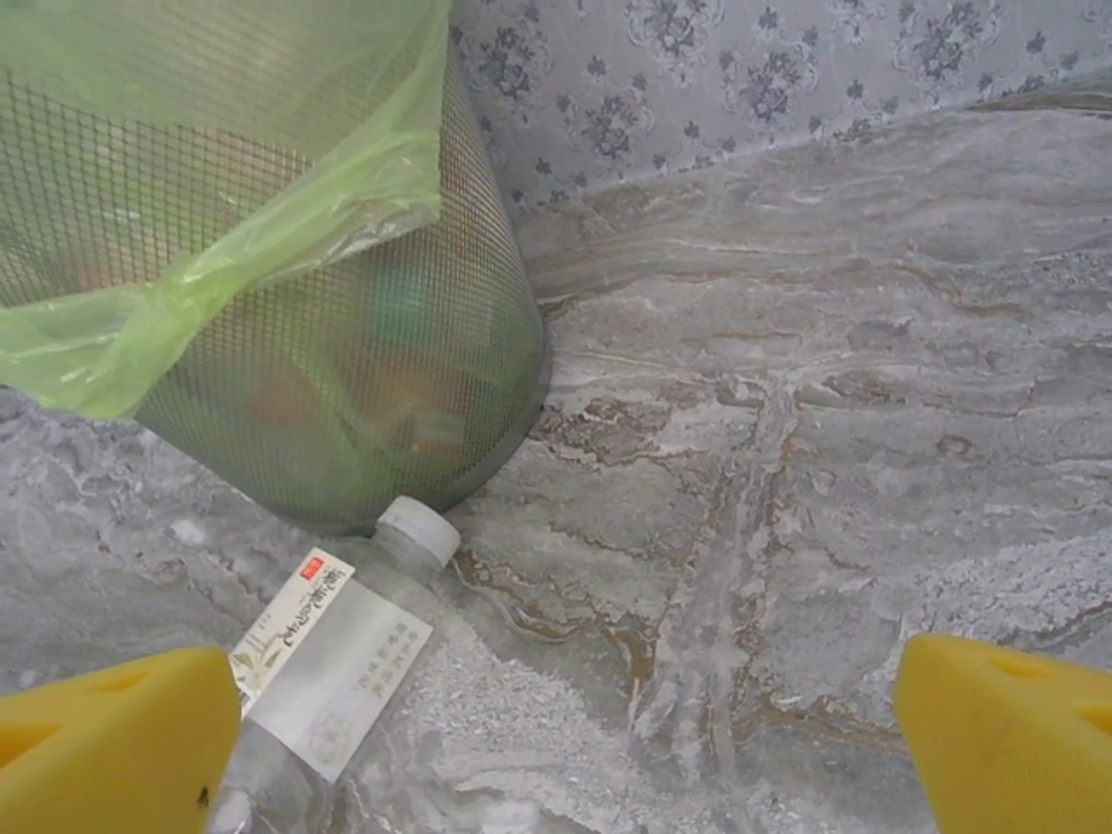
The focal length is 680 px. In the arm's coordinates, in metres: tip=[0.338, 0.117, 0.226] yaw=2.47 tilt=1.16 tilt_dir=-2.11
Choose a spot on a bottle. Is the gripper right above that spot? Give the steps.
Bottle: at (271, 794)
Where the gripper would land: below the picture
Gap right in the picture ≈ -0.201 m
Gap up in the picture ≈ 0.034 m
Picture right, in the arm's axes = (cos(yaw), sin(yaw)) = (cos(2.47), sin(2.47)) = (-0.783, 0.622)
Picture up, in the arm's axes = (-sin(yaw), cos(yaw)) = (-0.622, -0.783)
Move = gap right × picture right + gap up × picture up = -0.201 × (-0.783, 0.622) + 0.034 × (-0.622, -0.783) = (0.136, -0.152) m
Target = tip + move = (0.338, 0.117) + (0.136, -0.152) = (0.474, -0.035) m
Distance to move = √(0.136² + (-0.152)²) = 0.204 m
Lined up (within 0.02 m)? 0.204 ≥ 0.02, so no
